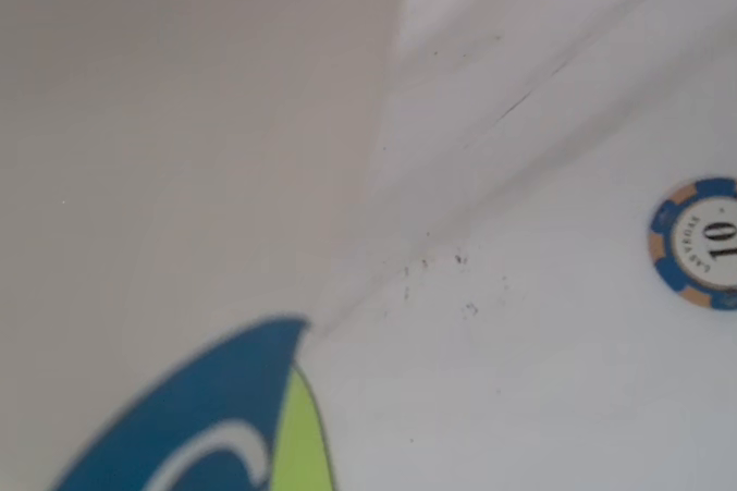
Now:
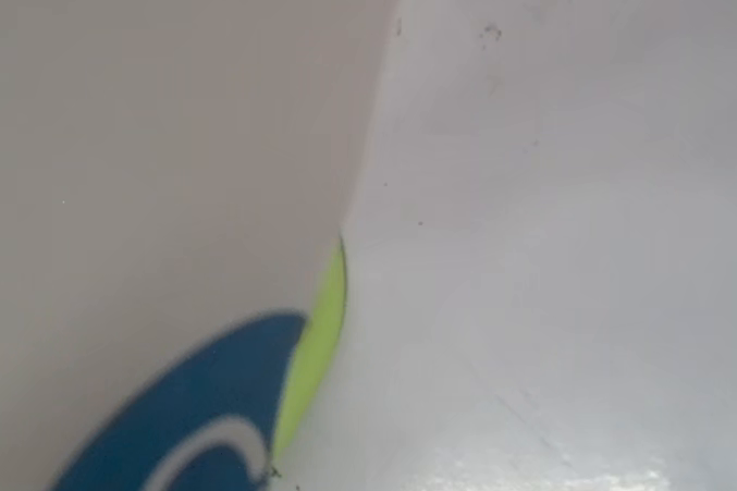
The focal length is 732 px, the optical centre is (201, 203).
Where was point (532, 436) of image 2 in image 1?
out of view
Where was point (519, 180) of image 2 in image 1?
[485, 416]
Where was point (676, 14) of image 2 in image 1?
[591, 318]
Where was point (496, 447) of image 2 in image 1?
out of view
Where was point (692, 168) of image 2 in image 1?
[602, 424]
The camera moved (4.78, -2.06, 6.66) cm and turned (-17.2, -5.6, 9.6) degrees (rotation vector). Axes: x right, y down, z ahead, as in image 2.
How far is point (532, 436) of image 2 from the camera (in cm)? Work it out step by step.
In image 1: out of view, so can't triangulate
Depth by eye ~ 18.7 cm
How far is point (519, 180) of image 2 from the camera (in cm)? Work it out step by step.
In image 1: (485, 416)
Lens distortion: small, but non-square pixels can throw off triangulation
Depth by eye ~ 18.1 cm
